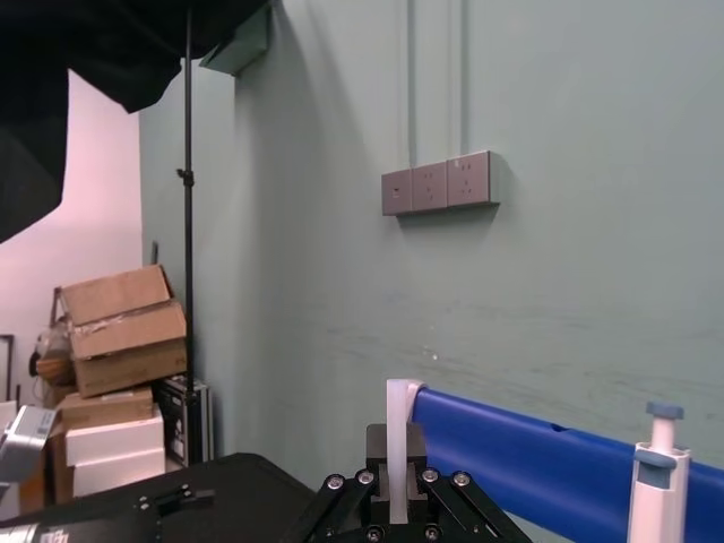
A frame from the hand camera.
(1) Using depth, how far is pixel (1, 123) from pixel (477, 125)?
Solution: about 43.3 inches
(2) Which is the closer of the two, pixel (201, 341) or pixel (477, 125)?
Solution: pixel (477, 125)
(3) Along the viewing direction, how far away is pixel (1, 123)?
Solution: about 41.3 inches
